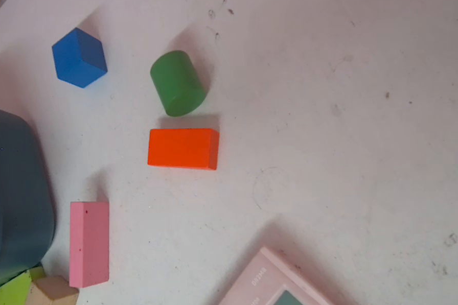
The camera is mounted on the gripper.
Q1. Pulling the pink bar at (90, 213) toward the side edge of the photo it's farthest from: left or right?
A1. right

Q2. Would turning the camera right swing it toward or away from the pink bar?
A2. away from

